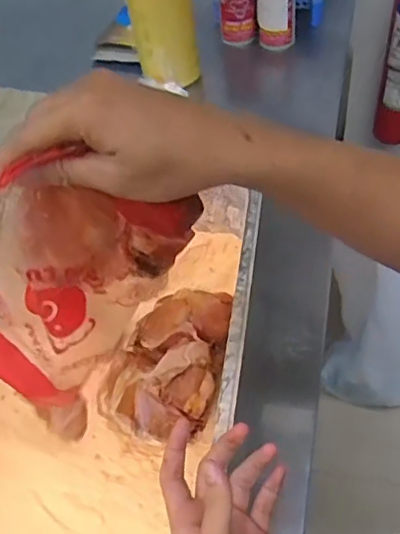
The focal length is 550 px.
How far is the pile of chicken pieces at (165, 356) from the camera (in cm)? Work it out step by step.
Opposite edges: (188, 289), (150, 439)
Actual span ≈ 17.4 cm
Span in the image = √((188 - 150)² + (439 - 289)²) = 155 px
Distance = focal length × actual span / span in the image = 550 × 17.4 / 155 = 61.7 cm
